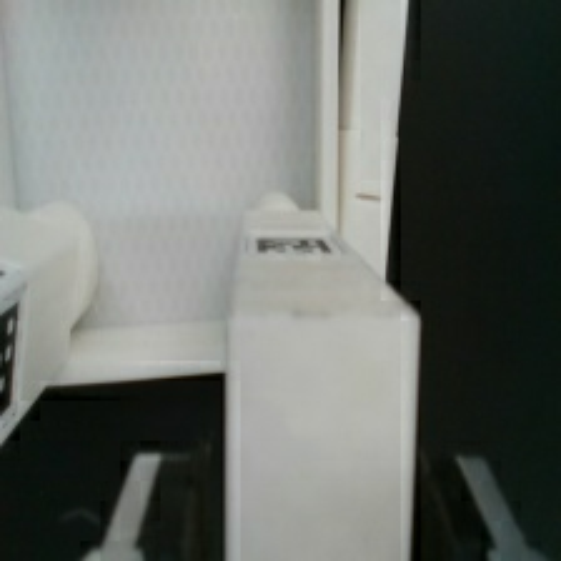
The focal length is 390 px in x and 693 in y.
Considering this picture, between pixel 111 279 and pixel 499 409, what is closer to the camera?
pixel 111 279

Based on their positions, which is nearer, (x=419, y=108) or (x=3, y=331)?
(x=3, y=331)

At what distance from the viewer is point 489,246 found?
206mm

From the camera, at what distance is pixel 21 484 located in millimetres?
203

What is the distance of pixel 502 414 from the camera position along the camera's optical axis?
0.218 metres

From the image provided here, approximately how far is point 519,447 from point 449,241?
8.0 centimetres

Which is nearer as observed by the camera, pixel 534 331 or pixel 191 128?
pixel 191 128

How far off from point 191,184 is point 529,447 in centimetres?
20.0

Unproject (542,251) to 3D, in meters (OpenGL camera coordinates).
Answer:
(0.135, 0.007, -0.209)

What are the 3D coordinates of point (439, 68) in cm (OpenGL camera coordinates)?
(7.6, 5.7, -19.4)

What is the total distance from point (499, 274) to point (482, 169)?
33mm

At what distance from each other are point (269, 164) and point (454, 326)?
109mm

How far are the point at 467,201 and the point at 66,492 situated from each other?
0.223m

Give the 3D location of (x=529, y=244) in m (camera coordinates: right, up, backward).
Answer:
(0.128, 0.009, -0.208)

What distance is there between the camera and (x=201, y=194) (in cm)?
19.1

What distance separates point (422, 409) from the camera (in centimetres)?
21.4

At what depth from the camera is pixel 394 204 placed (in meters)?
0.200

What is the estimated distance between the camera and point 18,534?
20.6cm

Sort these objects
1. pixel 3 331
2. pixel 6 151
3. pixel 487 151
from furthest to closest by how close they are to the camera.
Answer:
1. pixel 487 151
2. pixel 6 151
3. pixel 3 331

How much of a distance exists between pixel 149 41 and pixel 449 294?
0.539ft

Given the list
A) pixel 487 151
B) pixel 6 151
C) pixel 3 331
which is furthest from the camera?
pixel 487 151

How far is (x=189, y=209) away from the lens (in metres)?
0.192

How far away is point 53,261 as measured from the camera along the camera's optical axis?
15.1 cm
